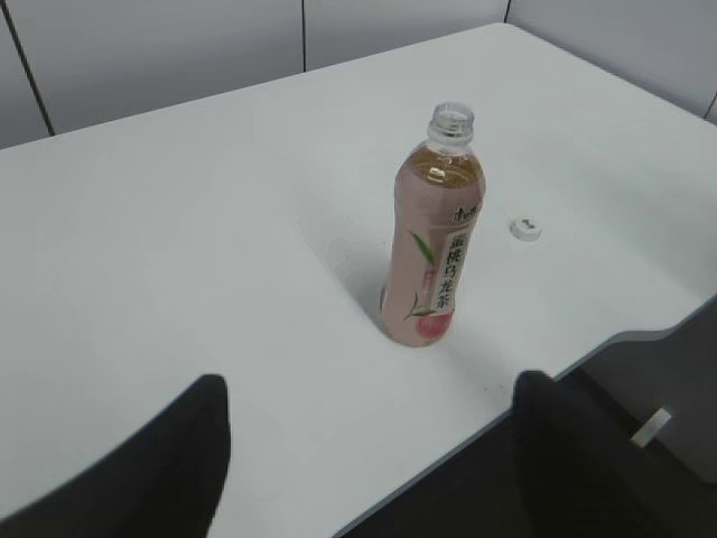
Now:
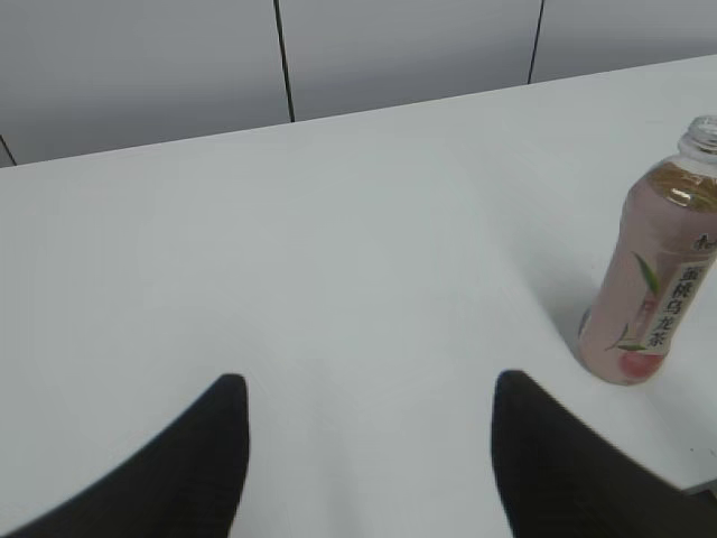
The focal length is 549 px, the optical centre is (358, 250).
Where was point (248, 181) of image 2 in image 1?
[6, 212]
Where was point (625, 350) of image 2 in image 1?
[419, 316]
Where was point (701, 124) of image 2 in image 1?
[442, 111]
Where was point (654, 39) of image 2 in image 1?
[404, 24]
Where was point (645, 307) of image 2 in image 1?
[428, 277]
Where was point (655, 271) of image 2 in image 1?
[429, 245]
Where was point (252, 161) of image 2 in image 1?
[8, 189]
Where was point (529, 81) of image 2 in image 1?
[304, 69]
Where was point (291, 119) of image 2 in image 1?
[51, 132]
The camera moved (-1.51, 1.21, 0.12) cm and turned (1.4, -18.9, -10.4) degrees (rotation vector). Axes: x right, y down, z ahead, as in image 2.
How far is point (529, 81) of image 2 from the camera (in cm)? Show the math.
Same point in image 1: (304, 69)
Lens distortion: small
Corrected for the turn = (304, 69) rotated by (-1.4, 18.9, 10.4) degrees = (520, 88)
Parallax in x = 520 - 529 = -9 px, too small to triangulate
Depth by eye ≈ 83.7 cm
